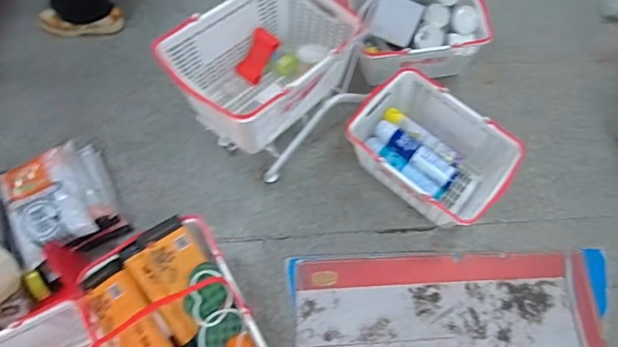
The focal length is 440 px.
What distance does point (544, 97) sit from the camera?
4.734ft

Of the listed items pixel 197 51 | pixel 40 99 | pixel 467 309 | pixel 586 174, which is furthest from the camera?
pixel 40 99

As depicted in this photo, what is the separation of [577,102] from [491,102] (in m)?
0.289

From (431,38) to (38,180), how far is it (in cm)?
118.0

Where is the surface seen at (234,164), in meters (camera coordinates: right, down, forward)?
(-0.231, -0.031, 1.437)

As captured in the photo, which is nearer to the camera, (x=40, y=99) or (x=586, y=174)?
(x=586, y=174)

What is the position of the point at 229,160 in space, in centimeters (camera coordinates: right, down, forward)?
(-24.6, -4.3, 144.0)

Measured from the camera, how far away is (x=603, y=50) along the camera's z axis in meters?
1.443

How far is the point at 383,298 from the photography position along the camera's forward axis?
1.271m

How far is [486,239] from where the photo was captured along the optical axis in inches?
51.13

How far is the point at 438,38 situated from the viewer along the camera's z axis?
1307mm

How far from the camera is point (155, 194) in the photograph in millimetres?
1433

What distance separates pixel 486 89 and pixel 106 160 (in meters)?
1.298

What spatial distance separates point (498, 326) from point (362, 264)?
42.3cm

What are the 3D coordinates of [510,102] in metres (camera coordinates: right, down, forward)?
(0.721, -0.253, 1.474)

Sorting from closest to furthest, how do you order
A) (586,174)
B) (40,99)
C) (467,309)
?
(467,309)
(586,174)
(40,99)

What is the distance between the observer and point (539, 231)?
51.75 inches

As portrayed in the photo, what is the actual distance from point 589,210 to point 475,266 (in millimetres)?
442

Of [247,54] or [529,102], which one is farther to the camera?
[529,102]

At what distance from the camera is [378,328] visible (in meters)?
1.244

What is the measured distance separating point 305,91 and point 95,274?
25.06 inches

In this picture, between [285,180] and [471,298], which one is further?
[285,180]

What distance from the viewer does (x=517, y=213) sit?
1.314 m
